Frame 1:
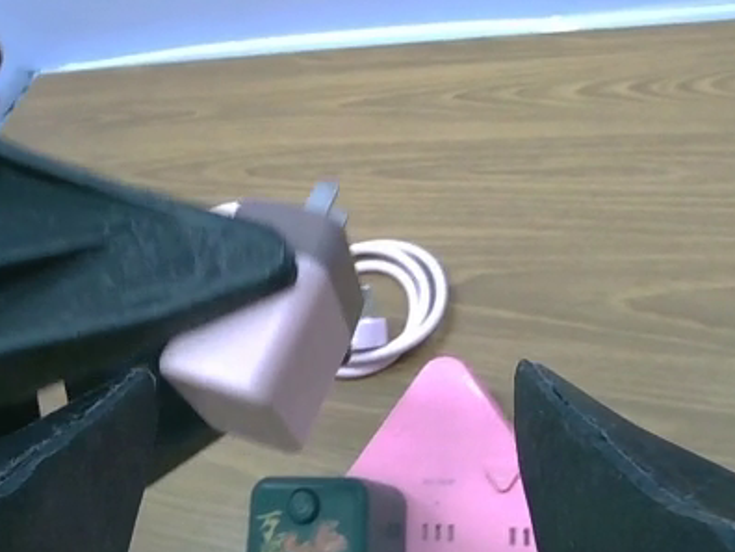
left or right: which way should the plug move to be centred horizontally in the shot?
right
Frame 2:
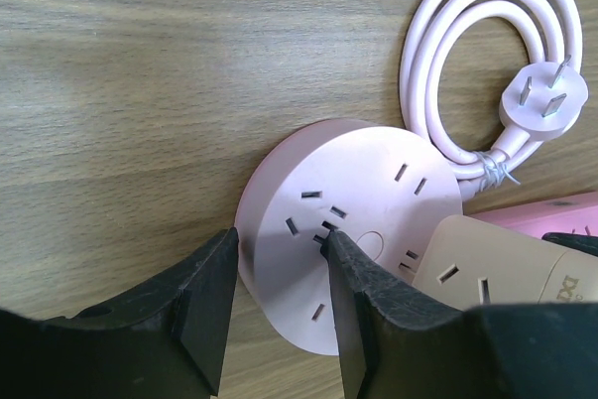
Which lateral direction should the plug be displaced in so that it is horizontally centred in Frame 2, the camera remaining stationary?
left
